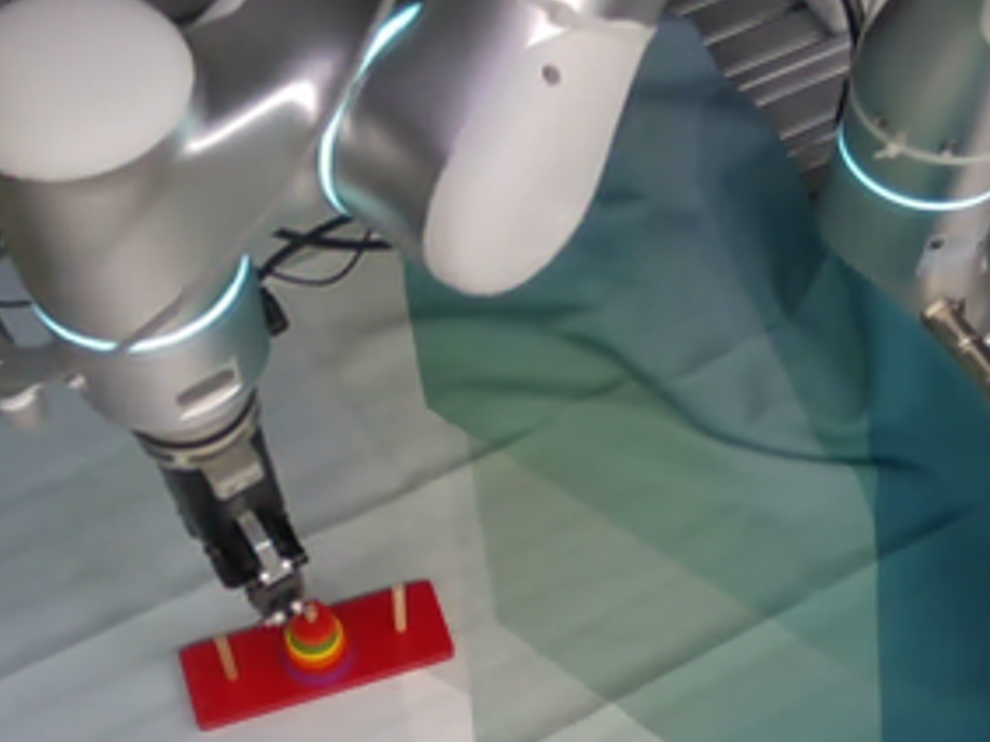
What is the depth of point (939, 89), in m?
1.00
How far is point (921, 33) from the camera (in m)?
0.98
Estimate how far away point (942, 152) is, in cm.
104.2
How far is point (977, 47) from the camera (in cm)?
96.4
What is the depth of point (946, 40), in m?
0.97
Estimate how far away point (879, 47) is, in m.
1.02
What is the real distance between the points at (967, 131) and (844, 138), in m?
0.10
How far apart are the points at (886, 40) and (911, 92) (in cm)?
3.6
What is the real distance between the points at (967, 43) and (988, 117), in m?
0.07
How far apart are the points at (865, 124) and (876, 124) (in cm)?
1.1
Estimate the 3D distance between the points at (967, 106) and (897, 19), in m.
0.07
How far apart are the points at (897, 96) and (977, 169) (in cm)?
8.1
